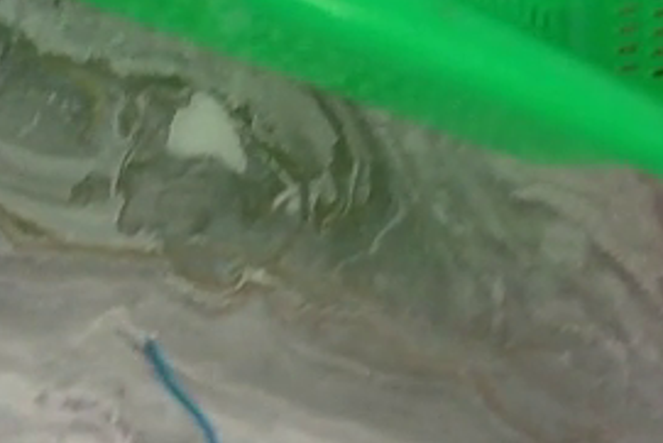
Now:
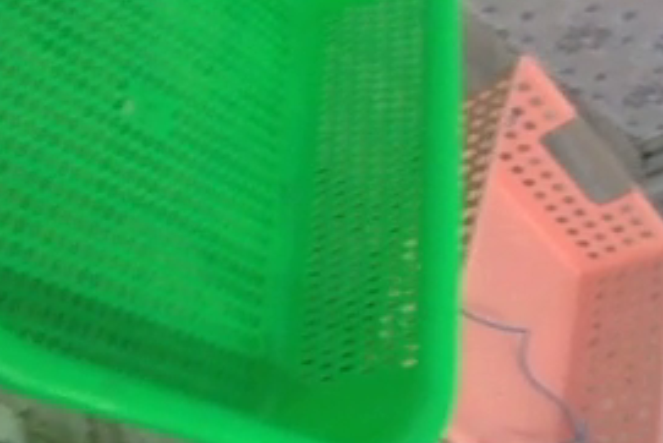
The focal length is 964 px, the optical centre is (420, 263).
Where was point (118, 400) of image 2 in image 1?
[461, 39]
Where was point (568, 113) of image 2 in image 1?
out of view
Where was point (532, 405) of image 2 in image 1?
out of view
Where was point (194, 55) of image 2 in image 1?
out of view
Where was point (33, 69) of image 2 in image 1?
out of view
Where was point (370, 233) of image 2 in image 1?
out of view
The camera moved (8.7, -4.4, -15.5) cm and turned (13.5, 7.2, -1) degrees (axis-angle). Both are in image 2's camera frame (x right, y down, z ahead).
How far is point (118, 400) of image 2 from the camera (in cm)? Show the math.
In image 1: (461, 39)
Lens distortion: small
Corrected for the turn = (461, 39) rotated by (-13.5, -7.2, 1) degrees = (341, 270)
Disparity in x = 341 − 118 = 223 px
Pixels from centre = 341 − 420 = -79 px
Depth = (focal length × move right − pixels from centre × move ahead) ÷ disparity = (964 × 8.7 − (-79) × (-15.5)) ÷ 223 = (8386.8 − 1224.5) ÷ 223 = 7162.3 ÷ 223 = 32.1 cm
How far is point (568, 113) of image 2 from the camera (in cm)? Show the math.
In image 1: out of view, so can't triangulate
Estimated depth ≈ 66.5 cm
